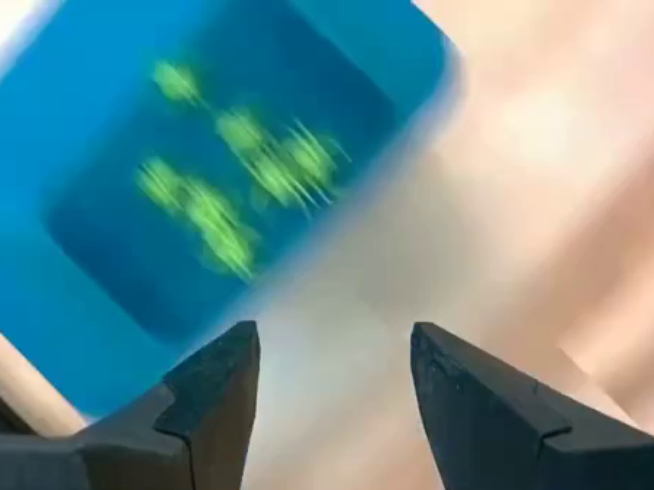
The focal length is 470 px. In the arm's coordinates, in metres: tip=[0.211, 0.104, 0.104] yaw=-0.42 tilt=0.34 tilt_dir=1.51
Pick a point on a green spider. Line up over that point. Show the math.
Green spider: pixel (173, 77)
Spot straight below the gripper: (349, 297)
Gap right in the picture ≈ -0.084 m
Gap up in the picture ≈ 0.106 m
Picture right, in the arm's axes = (cos(yaw), sin(yaw)) = (cos(-0.42), sin(-0.42)) = (0.913, -0.408)
Picture up, in the arm's axes = (-sin(yaw), cos(yaw)) = (0.408, 0.913)
Move = gap right × picture right + gap up × picture up = -0.084 × (0.913, -0.408) + 0.106 × (0.408, 0.913) = (-0.033, 0.131) m
Goal = tip + move = (0.211, 0.104) + (-0.033, 0.131) = (0.178, 0.235) m
Length of the move = √((-0.033)² + 0.131²) = 0.135 m
Lined up to begin with (within 0.02 m)? 0.135 ≥ 0.02, so no
